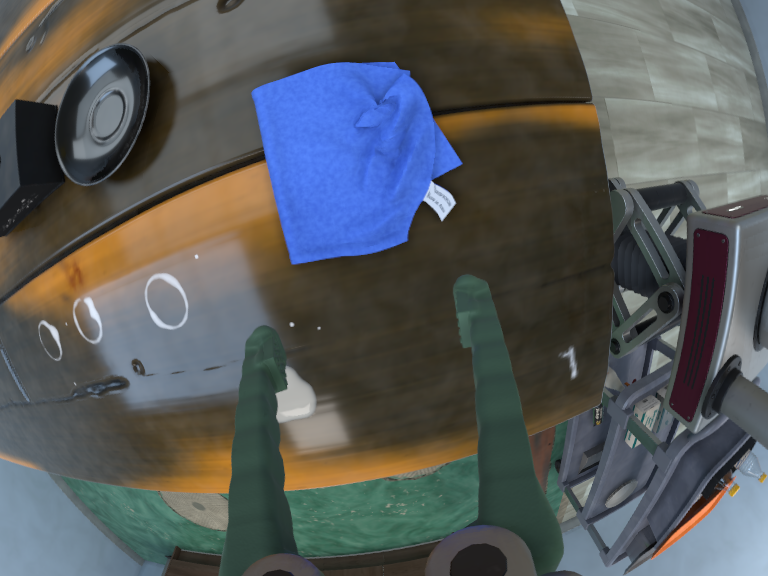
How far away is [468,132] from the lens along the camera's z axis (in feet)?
0.981

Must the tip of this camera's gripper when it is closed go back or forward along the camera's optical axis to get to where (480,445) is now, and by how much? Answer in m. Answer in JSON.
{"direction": "back", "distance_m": 0.106}

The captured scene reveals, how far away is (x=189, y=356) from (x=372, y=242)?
0.275m

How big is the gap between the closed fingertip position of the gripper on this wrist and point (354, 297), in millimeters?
172

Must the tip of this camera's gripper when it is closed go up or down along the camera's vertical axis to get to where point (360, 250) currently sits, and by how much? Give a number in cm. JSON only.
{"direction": "up", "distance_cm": 5.5}

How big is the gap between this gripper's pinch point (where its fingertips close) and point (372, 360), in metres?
0.207

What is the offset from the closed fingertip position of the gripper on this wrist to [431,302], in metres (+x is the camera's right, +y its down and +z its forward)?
(0.062, -0.002, 0.179)

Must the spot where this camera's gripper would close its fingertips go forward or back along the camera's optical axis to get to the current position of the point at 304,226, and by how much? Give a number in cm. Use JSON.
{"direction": "forward", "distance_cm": 13.6}

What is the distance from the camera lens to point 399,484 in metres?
1.466

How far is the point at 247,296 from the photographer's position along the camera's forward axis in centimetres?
33.3

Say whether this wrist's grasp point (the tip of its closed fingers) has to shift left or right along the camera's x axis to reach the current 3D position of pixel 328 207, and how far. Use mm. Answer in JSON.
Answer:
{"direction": "left", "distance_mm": 46}

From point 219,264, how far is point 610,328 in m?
0.529

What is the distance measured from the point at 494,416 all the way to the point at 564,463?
1774 millimetres

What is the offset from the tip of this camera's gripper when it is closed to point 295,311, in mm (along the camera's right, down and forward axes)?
(-88, 8, 170)

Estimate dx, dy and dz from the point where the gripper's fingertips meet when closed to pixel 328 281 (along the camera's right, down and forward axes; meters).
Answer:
(-0.050, -0.025, 0.163)

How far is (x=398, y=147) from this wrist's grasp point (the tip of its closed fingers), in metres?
0.195

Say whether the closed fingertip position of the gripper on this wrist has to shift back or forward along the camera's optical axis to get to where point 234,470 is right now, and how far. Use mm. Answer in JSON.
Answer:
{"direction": "back", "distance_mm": 101}

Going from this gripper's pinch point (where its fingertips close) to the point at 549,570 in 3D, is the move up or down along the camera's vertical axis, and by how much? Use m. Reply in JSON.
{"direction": "down", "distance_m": 0.032}

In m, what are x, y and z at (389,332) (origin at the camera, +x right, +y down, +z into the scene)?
(0.006, 0.050, 0.358)

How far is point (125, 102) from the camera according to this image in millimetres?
243
